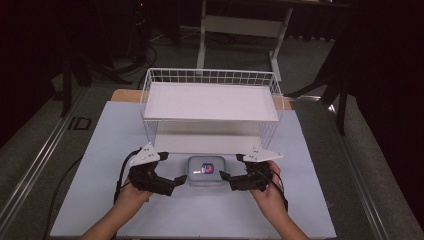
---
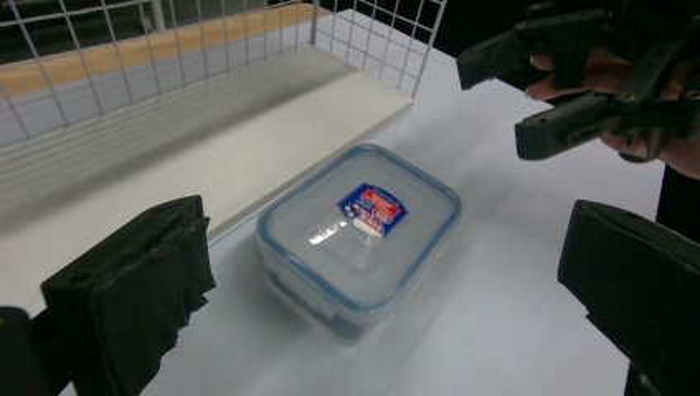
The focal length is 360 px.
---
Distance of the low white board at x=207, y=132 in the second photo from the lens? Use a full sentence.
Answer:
From the lens, the low white board at x=207, y=132 in the second photo is about 30.2 cm away.
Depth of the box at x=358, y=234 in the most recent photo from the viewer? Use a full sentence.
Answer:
The estimated depth of the box at x=358, y=234 in the most recent photo from the camera is 21.0 cm.
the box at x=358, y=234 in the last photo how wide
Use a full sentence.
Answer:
A grasp on the box at x=358, y=234 in the last photo requires a jaw opening of about 9.3 cm.
